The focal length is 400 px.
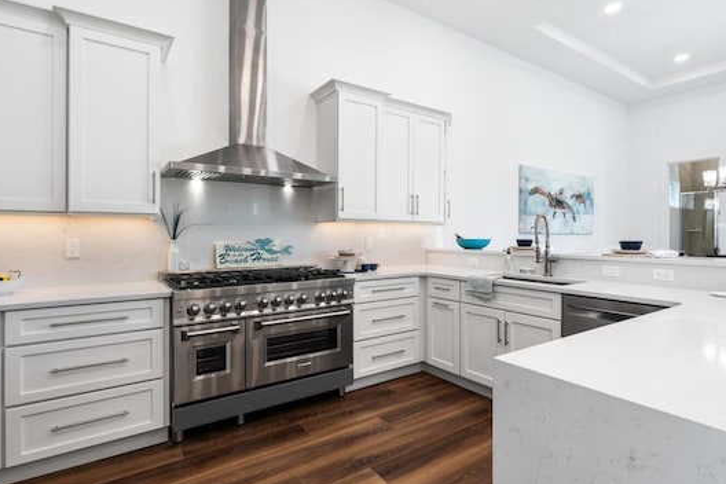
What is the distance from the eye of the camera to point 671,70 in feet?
17.7

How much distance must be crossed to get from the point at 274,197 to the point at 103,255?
1.25 metres

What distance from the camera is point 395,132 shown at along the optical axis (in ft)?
11.8

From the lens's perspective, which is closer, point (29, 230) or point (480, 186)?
point (29, 230)

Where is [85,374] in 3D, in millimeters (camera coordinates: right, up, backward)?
(-1443, -691, -2187)

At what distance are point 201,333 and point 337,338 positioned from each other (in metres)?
0.96

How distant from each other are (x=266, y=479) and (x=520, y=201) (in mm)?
4221

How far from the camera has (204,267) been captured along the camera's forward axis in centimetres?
308

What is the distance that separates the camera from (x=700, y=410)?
2.52 feet

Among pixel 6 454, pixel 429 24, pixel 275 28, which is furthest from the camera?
pixel 429 24

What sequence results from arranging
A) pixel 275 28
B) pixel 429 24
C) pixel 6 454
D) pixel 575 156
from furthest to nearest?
pixel 575 156 > pixel 429 24 > pixel 275 28 > pixel 6 454

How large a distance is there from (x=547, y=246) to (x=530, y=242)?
31 cm

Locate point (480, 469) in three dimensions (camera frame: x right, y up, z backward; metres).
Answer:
(0.62, -1.18, -2.12)

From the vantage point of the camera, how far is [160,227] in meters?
2.91

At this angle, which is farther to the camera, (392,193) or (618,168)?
(618,168)

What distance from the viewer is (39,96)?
7.42 feet

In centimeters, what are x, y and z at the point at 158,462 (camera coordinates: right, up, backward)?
(-109, -118, -223)

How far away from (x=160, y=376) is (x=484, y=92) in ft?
14.2

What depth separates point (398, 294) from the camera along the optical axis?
337 centimetres

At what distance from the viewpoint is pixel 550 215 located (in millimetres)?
5324

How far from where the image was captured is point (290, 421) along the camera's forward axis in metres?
2.67

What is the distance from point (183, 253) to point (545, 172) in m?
4.52
